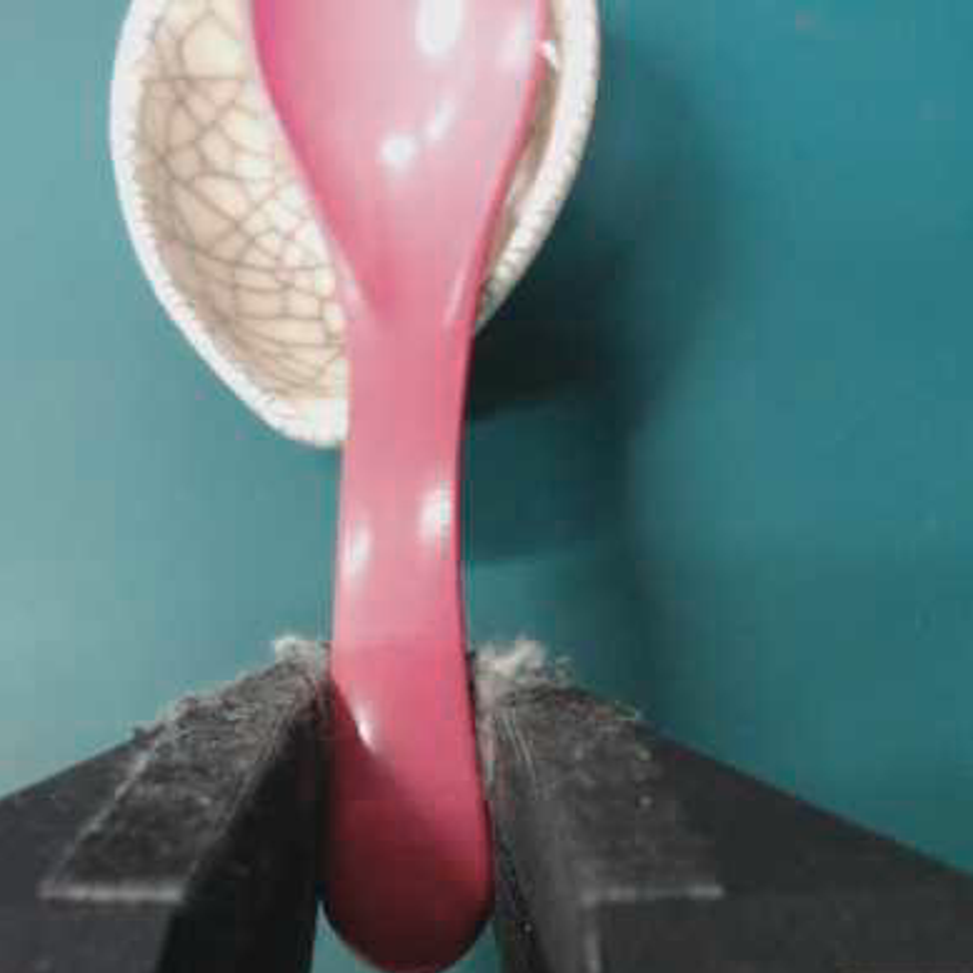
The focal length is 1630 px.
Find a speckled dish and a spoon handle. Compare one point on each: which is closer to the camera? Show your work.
Speckled dish: pixel (226, 238), depth: about 21.9 cm
Spoon handle: pixel (411, 826), depth: about 15.5 cm
Comparison: 15.5 < 21.9
Closer: spoon handle
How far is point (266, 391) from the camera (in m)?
0.197
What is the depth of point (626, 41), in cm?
23.7
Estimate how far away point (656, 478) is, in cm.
20.8
